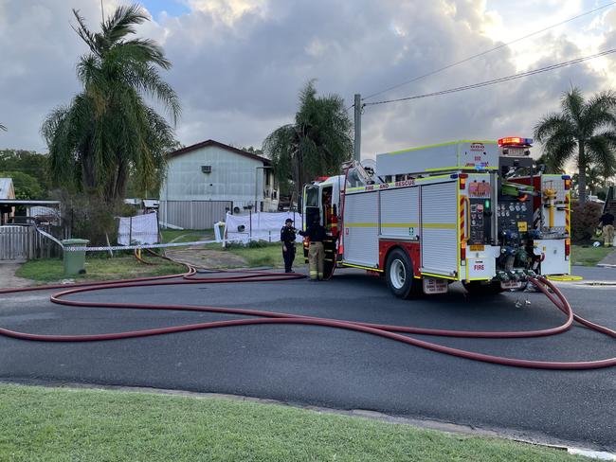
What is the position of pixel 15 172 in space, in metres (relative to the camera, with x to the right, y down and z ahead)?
(-38.66, -7.71, 73.25)

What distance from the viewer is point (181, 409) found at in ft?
14.6

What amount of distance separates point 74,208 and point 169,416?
1553 centimetres

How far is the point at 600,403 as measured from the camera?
16.6 ft

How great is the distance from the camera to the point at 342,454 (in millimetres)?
3578

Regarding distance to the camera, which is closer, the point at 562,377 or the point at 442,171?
the point at 562,377

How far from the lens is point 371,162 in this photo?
1363cm

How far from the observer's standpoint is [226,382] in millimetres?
5711

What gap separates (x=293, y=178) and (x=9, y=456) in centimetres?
3040

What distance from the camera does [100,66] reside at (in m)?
18.9

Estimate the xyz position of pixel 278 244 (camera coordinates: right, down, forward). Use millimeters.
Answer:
(-1324, 609, 24562)

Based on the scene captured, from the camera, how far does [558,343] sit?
7191 millimetres

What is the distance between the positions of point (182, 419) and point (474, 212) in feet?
20.1

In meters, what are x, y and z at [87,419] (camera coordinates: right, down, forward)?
(-1.63, 1.40, 4.11)

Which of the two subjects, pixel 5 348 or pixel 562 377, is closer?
pixel 562 377

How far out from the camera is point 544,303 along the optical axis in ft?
33.4

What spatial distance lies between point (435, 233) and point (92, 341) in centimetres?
559

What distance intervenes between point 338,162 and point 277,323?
24735 millimetres

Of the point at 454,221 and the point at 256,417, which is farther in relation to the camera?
the point at 454,221

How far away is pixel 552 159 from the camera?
3169 cm

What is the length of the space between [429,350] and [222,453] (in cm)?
378

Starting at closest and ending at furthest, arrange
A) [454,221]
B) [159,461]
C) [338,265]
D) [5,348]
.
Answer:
[159,461] → [5,348] → [454,221] → [338,265]

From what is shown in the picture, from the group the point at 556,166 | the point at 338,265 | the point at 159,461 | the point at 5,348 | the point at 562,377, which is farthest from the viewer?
the point at 556,166
